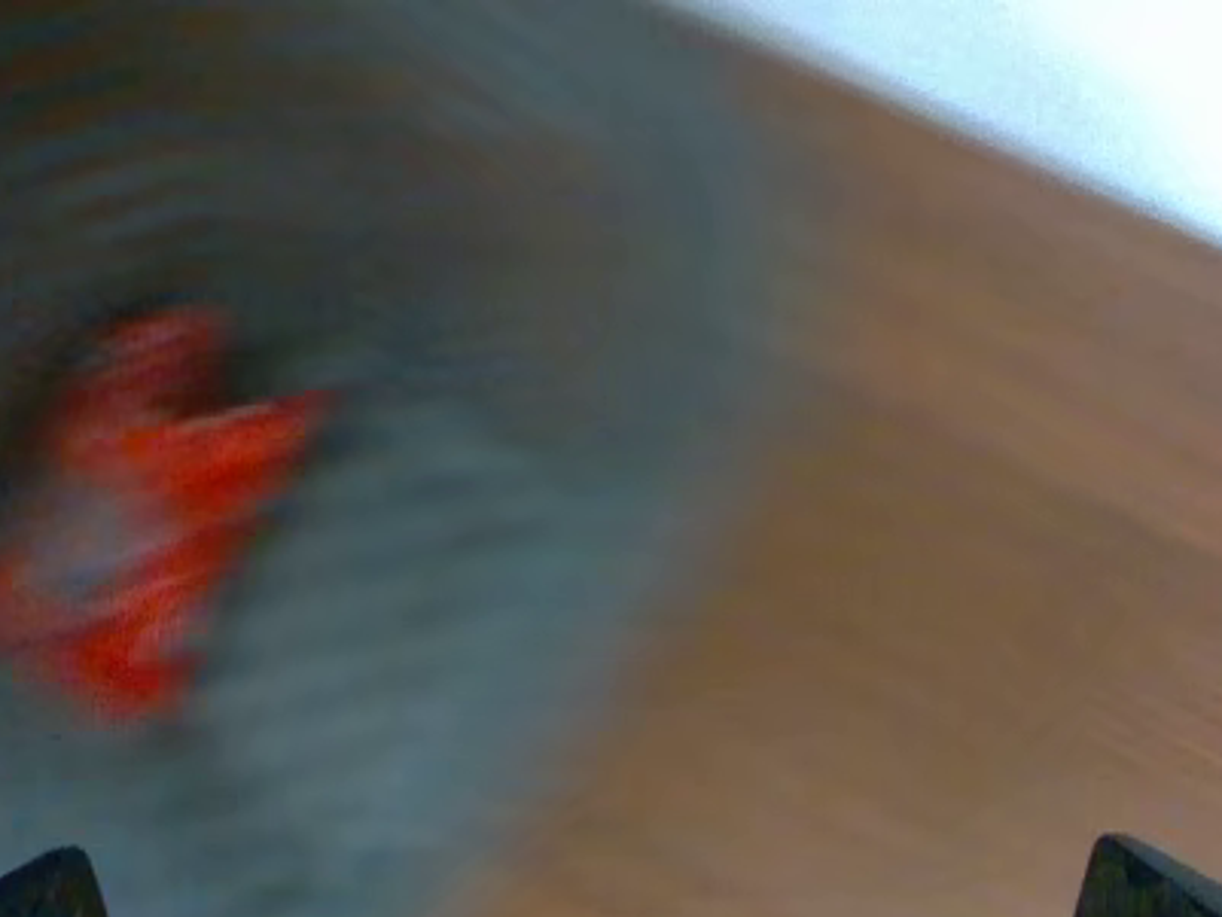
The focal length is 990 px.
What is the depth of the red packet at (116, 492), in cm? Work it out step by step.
Real span ≈ 10.6 cm
Opposite edges: (41, 448), (232, 562)
Span in pixels = √((232 − 41)² + (562 − 448)²) = 222 px
Depth = focal length × real span ÷ span in pixels = 990 × 10.6 ÷ 222 = 47.3 cm
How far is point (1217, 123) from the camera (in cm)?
42.6
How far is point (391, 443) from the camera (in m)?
0.465
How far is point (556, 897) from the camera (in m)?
0.424
